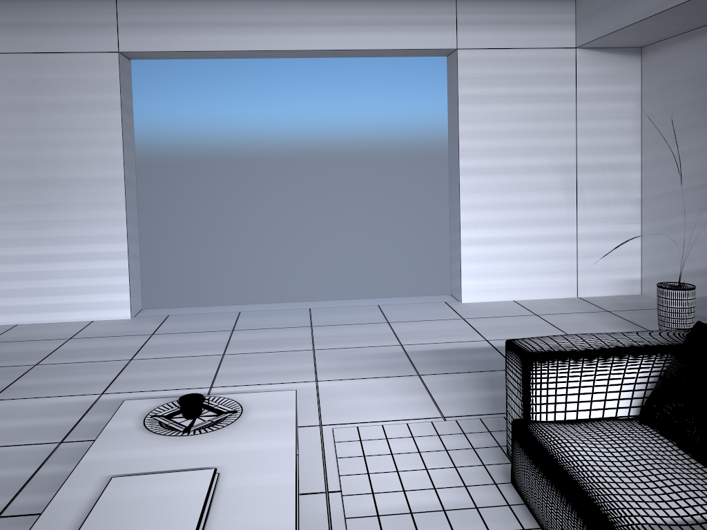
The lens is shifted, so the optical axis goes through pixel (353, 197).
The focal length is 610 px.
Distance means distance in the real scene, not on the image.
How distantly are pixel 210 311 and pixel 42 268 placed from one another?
4.65ft

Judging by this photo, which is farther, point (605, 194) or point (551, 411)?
point (605, 194)

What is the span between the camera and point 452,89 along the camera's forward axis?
5449 mm

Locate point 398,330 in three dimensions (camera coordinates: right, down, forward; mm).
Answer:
(334, 997, 4564)

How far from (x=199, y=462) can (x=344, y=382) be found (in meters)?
1.77

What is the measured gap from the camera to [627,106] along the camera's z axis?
543 centimetres

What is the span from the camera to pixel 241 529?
1.46 meters

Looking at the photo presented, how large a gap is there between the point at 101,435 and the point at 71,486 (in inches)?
12.5

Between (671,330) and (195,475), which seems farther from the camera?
(671,330)

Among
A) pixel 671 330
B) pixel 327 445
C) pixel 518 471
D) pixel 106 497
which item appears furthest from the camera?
pixel 327 445

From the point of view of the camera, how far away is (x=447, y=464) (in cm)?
252

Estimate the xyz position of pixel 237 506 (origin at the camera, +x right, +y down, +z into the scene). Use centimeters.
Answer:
(-30, 79, 156)

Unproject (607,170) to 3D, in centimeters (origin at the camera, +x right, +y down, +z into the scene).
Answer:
(227, -24, 544)

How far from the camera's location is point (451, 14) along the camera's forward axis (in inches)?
206

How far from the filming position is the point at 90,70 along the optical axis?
4.98 metres

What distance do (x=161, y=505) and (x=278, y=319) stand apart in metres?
3.45

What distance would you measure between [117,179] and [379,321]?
2.45 meters

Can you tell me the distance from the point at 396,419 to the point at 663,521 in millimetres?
1533

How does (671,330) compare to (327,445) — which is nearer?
(671,330)

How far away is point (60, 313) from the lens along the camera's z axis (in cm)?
506

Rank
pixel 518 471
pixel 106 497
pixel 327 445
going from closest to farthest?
pixel 106 497 < pixel 518 471 < pixel 327 445

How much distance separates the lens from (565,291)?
5.46 meters

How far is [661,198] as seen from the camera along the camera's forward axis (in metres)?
5.18
